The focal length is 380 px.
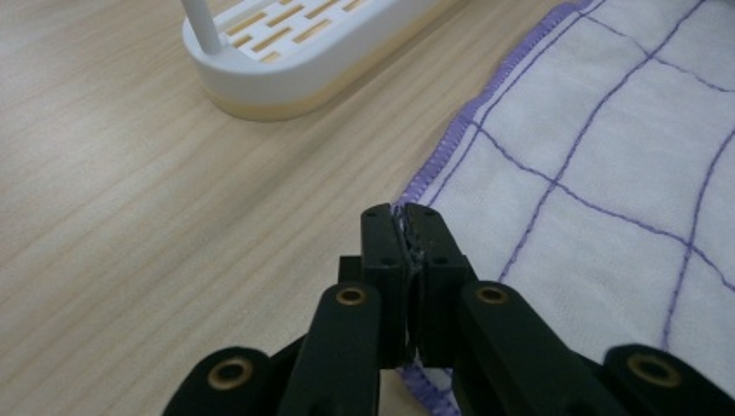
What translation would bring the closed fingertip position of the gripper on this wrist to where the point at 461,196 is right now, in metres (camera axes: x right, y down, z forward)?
(0.024, -0.012, 0.022)

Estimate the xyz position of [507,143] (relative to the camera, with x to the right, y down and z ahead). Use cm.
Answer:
(5.5, -2.6, 14.8)

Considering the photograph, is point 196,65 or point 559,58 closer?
point 196,65

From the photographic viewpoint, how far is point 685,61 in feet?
0.57

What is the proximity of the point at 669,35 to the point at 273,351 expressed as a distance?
228mm

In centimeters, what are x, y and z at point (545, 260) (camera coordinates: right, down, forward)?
(5.8, 1.7, 12.3)

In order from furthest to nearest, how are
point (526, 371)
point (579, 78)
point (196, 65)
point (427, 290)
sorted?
point (579, 78), point (196, 65), point (427, 290), point (526, 371)

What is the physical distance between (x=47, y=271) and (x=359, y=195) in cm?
10.6

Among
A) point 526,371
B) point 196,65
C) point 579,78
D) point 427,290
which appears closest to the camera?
point 526,371

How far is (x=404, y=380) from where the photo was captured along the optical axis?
0.09 m

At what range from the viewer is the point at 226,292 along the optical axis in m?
0.12

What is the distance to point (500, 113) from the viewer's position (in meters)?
0.16

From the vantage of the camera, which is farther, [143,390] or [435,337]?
[143,390]

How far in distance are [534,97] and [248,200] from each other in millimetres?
126

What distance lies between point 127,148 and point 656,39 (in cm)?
24.5

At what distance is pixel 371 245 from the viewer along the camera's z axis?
0.09 metres

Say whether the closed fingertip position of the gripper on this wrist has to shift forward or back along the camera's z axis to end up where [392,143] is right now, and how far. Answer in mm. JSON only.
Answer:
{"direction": "forward", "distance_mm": 36}

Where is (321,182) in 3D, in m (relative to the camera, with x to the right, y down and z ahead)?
(-0.017, -0.009, 0.140)

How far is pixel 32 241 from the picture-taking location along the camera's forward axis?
0.421 ft

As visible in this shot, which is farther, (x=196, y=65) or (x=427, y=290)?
(x=196, y=65)

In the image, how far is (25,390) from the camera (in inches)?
4.11

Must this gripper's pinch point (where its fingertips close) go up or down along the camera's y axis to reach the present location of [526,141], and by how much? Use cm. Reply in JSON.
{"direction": "up", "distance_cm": 3.4}

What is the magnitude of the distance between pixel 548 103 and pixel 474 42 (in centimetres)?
4.9

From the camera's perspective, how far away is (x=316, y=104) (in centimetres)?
15.6

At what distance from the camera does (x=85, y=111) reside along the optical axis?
160 millimetres

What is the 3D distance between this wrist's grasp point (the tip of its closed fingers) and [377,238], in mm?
27
